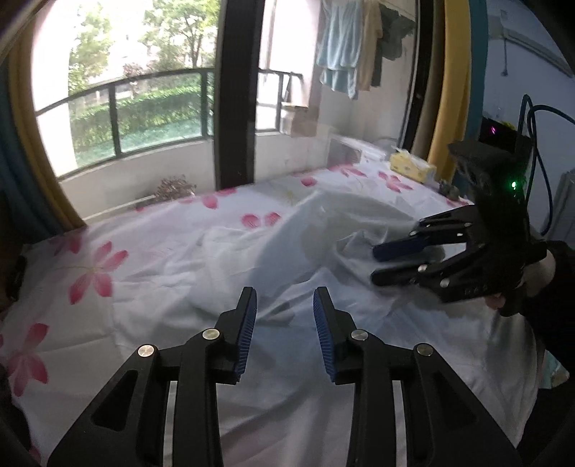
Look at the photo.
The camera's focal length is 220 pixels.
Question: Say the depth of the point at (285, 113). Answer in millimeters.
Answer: About 1895 millimeters.

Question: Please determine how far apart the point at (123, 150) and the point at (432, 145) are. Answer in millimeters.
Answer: About 1937 millimeters.

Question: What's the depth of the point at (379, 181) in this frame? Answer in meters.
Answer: About 0.485 meters.

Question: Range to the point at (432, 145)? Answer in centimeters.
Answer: About 63.8 centimeters.

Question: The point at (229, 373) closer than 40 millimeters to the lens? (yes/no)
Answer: No.

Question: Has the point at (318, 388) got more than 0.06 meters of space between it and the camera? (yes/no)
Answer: Yes.

